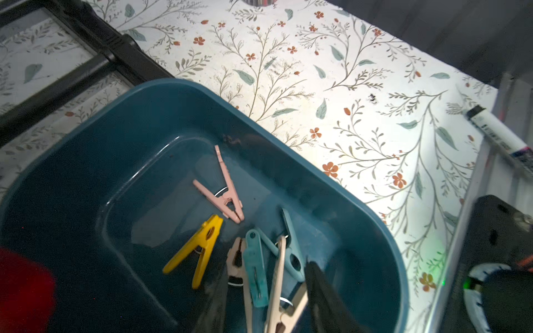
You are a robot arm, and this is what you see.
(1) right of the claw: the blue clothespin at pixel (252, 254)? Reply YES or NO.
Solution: NO
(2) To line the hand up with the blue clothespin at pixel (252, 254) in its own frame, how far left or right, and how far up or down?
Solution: Go 0.01m left and 0.04m down.
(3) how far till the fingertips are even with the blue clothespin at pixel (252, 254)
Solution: About 0.04m, forward only.
